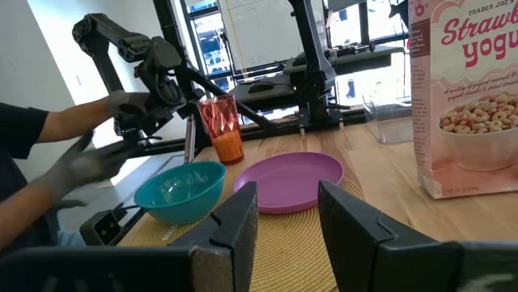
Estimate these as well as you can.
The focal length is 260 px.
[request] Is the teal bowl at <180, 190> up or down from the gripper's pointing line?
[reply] down
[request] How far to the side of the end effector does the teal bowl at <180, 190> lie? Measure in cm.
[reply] left: 16.8 centimeters
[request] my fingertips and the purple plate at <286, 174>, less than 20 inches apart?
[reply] yep
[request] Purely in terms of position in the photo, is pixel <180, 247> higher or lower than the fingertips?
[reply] lower
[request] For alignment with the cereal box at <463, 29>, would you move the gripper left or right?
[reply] right
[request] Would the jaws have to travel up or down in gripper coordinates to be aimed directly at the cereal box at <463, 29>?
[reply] up
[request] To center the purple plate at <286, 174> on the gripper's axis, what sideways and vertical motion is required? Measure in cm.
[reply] right: 3.2 centimeters, then down: 17.4 centimeters
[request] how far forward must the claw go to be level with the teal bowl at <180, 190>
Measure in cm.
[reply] about 33.8 centimeters
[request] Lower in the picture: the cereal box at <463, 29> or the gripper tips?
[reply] the gripper tips
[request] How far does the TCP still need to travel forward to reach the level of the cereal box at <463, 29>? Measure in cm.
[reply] about 21.6 centimeters
